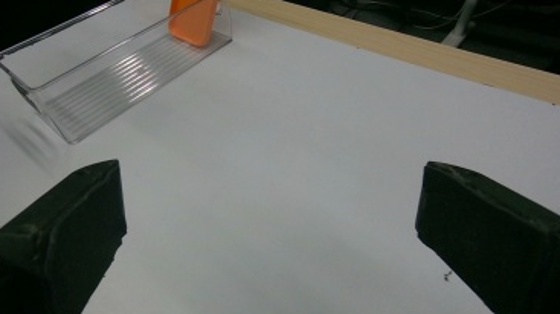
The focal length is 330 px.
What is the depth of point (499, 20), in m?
1.58
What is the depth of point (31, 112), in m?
0.38
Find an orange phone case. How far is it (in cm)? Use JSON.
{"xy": [193, 23], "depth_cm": 39.7}
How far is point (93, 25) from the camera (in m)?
0.46
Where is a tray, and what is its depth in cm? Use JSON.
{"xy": [89, 66], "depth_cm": 31.3}
